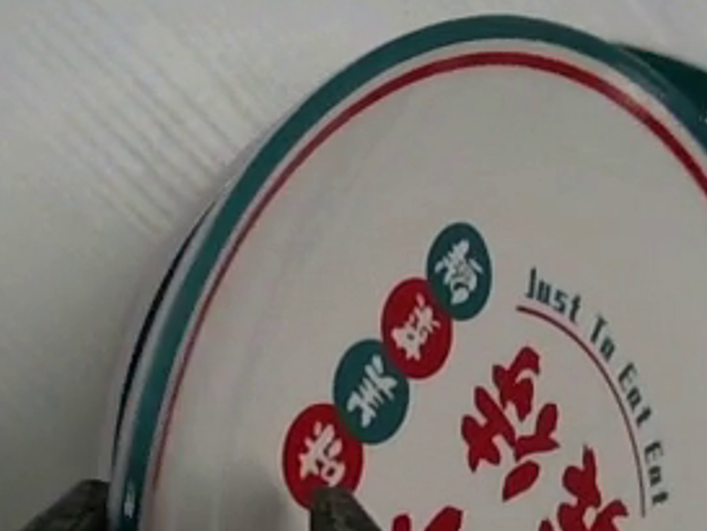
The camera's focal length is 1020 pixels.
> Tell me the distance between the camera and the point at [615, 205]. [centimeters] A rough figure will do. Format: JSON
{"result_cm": 23}
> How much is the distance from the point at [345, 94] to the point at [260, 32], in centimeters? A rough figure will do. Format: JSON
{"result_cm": 6}
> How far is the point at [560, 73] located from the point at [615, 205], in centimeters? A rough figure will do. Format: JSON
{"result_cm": 3}
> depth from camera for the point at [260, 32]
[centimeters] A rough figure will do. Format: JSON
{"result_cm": 24}
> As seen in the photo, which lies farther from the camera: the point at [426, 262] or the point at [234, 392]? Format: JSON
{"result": "point at [426, 262]"}
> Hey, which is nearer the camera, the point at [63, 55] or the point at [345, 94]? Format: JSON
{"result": "point at [345, 94]"}
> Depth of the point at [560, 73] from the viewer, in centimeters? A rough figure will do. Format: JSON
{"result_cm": 22}
